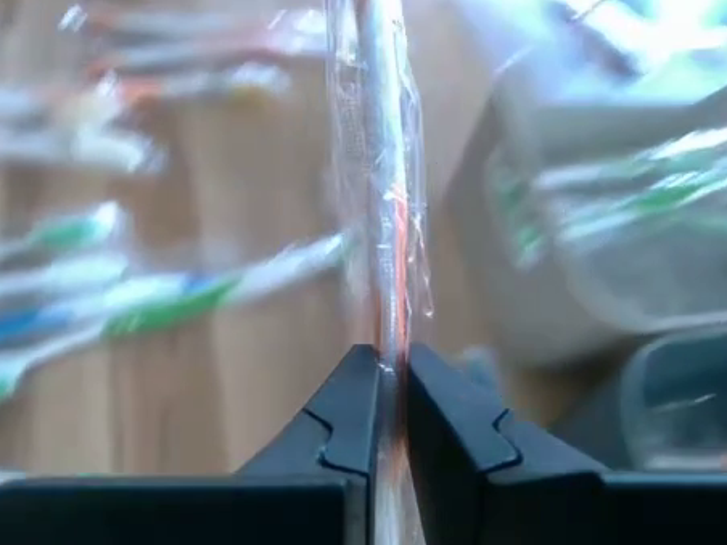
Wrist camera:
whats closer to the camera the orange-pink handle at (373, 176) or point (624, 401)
The orange-pink handle at (373, 176)
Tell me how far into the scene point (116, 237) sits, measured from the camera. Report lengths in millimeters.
Roughly 235 mm
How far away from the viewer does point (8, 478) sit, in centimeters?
Roughly 18.4 cm
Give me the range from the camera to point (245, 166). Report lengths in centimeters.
Roughly 27.7 cm
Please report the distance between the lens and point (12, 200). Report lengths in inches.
Roughly 9.2 in
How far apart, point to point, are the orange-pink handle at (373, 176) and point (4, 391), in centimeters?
Roughly 17.6 cm
